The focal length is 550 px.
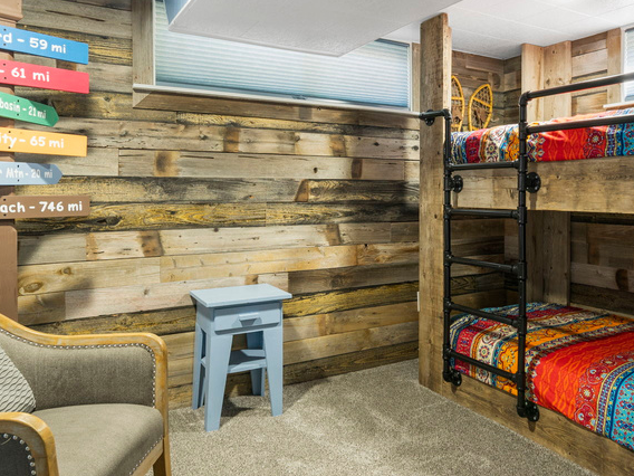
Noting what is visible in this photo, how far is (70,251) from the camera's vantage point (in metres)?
3.04

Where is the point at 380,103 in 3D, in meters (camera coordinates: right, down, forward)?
(0.47, -0.98, 3.89)

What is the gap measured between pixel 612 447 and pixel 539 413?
404 millimetres

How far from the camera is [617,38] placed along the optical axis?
3523 mm

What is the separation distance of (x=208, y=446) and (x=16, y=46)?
1.93m

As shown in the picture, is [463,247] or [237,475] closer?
[237,475]

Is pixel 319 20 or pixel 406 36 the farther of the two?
pixel 406 36

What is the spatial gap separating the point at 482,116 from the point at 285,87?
59.5 inches

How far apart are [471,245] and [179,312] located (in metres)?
2.18

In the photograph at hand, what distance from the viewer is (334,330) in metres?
3.71

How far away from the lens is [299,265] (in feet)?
11.8

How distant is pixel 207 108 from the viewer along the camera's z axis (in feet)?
10.8

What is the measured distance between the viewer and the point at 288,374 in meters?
3.57

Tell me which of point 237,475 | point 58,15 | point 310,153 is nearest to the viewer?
point 237,475

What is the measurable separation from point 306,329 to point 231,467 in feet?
3.99

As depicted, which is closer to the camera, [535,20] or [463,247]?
[535,20]

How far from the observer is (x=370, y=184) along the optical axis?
12.5 ft

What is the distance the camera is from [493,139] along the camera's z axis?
2.74m

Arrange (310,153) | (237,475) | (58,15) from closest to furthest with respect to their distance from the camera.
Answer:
1. (237,475)
2. (58,15)
3. (310,153)

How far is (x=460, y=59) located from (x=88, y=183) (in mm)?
2826

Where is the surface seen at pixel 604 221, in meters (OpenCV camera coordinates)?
(2.00, -0.11, 3.57)

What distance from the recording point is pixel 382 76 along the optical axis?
391 cm

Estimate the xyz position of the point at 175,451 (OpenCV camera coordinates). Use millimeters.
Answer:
(-645, 997, 2706)
